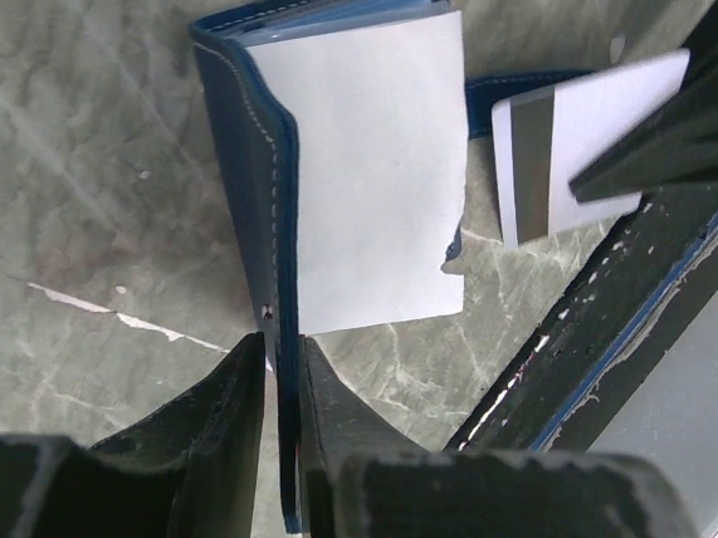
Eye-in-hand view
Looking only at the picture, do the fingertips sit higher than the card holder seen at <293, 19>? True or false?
False.
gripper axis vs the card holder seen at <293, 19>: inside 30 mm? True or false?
False.
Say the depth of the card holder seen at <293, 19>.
Approximately 142 mm.
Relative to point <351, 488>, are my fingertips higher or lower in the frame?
Higher.
